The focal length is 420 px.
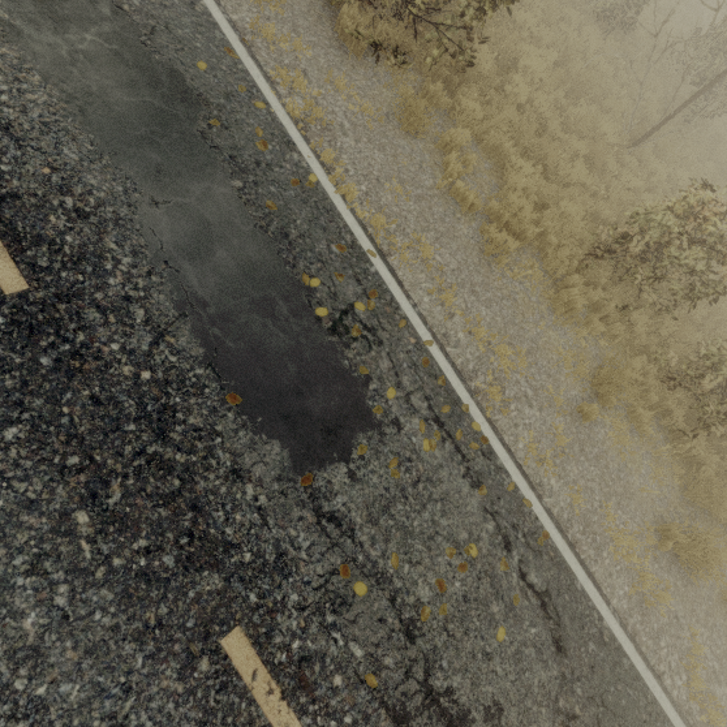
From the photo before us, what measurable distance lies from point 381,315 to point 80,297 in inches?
125

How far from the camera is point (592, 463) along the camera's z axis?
21.0ft

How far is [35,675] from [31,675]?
2 cm

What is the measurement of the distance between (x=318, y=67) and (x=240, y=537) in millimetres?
6777

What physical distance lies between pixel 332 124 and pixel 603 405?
6253mm

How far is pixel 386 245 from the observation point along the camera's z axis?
19.5ft

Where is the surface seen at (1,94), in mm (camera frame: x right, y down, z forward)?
(-3551, -2663, 4203)

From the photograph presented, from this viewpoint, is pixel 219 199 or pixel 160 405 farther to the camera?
pixel 219 199

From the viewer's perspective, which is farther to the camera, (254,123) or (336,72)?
(336,72)

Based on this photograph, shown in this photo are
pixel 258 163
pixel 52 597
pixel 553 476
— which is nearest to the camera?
pixel 52 597

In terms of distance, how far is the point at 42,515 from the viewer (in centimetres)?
344

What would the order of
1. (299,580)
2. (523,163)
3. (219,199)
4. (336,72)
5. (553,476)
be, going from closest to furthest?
(299,580) → (219,199) → (553,476) → (336,72) → (523,163)

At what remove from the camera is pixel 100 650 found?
11.0 ft

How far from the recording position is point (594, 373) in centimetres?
705

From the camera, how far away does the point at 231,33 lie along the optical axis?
5751 millimetres

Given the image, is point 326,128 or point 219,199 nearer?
point 219,199

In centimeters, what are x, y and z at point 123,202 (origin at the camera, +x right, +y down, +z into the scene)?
(-247, -167, 438)

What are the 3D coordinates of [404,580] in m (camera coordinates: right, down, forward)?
(0.44, 2.27, 4.44)

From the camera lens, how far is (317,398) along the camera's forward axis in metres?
4.64

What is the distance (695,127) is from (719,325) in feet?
25.6

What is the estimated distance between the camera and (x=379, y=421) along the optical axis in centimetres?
488

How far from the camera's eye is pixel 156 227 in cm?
445

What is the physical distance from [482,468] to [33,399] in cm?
472
